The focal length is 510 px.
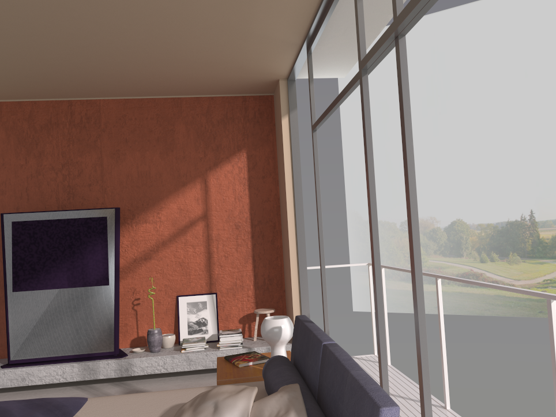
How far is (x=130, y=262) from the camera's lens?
5.89m

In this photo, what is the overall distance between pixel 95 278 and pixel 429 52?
64.7 ft

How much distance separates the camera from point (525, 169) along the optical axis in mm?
19627

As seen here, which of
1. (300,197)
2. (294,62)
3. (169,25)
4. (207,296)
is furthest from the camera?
(207,296)

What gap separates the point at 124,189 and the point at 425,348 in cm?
443

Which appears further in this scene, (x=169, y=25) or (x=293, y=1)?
(x=169, y=25)

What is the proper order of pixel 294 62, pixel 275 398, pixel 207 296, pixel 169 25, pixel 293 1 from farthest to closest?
pixel 207 296
pixel 294 62
pixel 169 25
pixel 293 1
pixel 275 398

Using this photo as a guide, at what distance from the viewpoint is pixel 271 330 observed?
3338 millimetres

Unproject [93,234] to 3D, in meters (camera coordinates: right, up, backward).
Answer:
(-1.96, -0.28, -5.47)

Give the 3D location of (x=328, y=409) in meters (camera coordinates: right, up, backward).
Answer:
(0.21, -0.82, -2.08)

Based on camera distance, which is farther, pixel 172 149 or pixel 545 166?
pixel 545 166

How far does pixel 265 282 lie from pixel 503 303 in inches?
663

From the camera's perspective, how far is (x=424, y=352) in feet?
7.72

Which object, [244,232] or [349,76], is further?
[349,76]

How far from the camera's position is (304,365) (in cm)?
268

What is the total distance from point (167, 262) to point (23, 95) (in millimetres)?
2438

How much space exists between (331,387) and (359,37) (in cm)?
192

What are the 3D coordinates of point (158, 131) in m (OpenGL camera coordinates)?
(-1.39, 0.90, -6.01)

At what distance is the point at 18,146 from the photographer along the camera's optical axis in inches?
229

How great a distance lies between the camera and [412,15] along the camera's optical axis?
7.23ft

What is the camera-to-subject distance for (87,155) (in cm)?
591

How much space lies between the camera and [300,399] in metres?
2.07

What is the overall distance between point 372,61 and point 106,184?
4.03 meters
